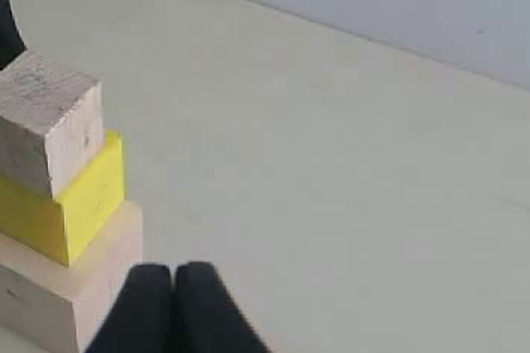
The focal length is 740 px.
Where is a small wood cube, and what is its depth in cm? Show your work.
Location: (38, 112)
Opposite edges: (7, 176), (68, 69)
Span in the image = sqrt((68 - 7)^2 + (176 - 69)^2) = 123 px
True span: about 6.7 cm
Distance = focal length * true span / span in the image = 740 * 6.7 / 123 = 40.3 cm
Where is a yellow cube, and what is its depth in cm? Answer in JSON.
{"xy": [62, 225], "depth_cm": 40.7}
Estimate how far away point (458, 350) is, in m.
0.489
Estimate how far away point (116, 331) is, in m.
0.093
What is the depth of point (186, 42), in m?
0.726
